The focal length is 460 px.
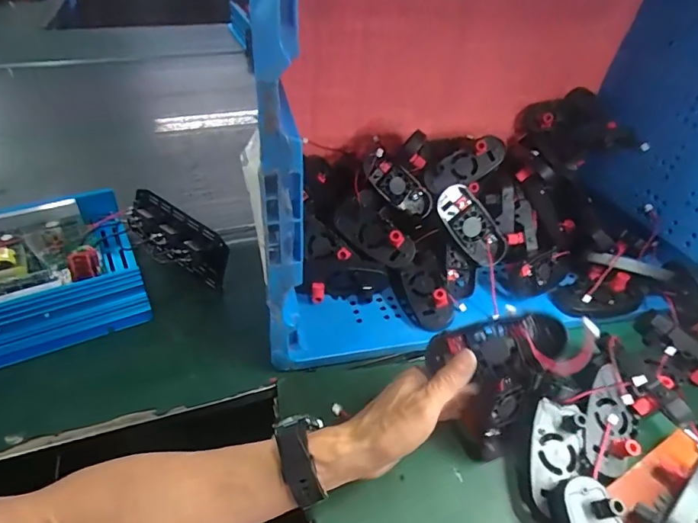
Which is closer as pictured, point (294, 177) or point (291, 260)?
point (294, 177)

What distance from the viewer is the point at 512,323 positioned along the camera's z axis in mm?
399

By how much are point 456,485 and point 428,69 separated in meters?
0.496

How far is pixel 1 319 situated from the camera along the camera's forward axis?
482mm

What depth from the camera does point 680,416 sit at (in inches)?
17.99

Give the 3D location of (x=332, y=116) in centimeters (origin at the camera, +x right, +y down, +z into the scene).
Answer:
(-2.3, -20.7, 65.5)

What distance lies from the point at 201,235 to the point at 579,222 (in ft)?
1.815

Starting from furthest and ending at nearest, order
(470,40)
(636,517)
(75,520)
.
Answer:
(470,40) → (636,517) → (75,520)

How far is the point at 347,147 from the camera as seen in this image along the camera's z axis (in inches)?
27.69

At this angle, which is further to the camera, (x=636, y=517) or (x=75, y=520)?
(x=636, y=517)

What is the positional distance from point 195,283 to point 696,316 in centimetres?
65.1

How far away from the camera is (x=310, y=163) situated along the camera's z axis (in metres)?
0.660

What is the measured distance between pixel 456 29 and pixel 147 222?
470 millimetres

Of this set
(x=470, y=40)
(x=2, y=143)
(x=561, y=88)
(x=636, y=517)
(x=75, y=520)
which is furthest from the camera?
(x=2, y=143)

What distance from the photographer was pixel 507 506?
0.428 metres

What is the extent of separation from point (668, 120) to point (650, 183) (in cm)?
8.5

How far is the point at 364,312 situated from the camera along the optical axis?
57.8 centimetres

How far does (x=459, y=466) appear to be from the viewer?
45.6 cm

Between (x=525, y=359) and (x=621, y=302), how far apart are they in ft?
0.954

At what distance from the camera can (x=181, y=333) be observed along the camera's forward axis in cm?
56.7

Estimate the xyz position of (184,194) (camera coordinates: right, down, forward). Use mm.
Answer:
(-286, -117, 788)

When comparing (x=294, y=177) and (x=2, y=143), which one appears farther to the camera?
(x=2, y=143)

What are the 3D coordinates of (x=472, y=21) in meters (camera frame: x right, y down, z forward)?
(0.147, -0.286, 0.554)
